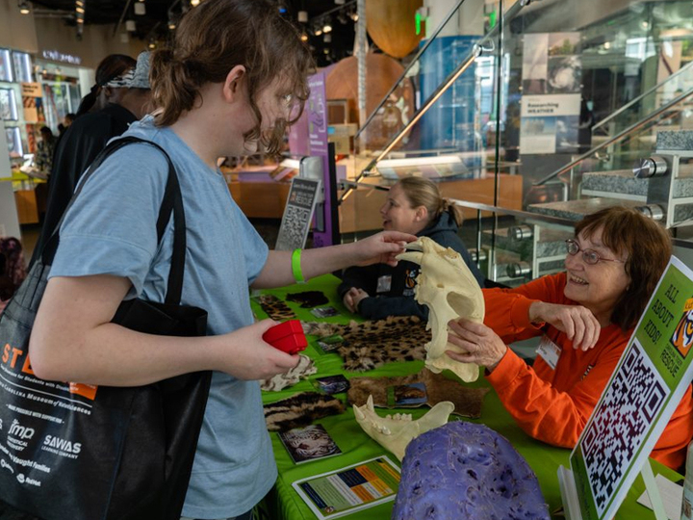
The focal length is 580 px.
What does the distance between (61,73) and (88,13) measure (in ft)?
6.59

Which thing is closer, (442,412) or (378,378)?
(442,412)

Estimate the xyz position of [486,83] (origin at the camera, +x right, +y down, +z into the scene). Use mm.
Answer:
(1394, -1758, 5793)

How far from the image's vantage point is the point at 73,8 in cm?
1513

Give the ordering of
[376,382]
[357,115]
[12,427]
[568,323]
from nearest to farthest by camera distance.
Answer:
[12,427]
[568,323]
[376,382]
[357,115]

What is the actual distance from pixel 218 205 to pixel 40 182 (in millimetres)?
10548

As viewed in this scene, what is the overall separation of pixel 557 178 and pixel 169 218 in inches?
192

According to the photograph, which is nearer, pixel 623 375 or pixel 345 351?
pixel 623 375

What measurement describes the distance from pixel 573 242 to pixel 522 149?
4.44 metres

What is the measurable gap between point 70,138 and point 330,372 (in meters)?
1.45

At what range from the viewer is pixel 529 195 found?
5.36 metres

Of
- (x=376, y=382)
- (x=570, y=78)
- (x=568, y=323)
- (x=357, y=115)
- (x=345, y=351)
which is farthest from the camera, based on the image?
(x=357, y=115)

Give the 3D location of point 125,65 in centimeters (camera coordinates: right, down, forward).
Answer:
(-107, -94, 281)

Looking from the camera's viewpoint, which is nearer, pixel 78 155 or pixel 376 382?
pixel 376 382

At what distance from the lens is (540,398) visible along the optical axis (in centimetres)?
151

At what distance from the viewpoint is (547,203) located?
4762mm

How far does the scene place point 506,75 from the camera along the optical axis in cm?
553

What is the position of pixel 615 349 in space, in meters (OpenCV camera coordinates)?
(0.76, 0.25, 1.65)

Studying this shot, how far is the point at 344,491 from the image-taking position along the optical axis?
4.66ft

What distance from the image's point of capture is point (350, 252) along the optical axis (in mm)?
1636

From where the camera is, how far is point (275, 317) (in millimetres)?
2887

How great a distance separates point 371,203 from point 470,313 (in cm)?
430

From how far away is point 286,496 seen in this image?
140 centimetres
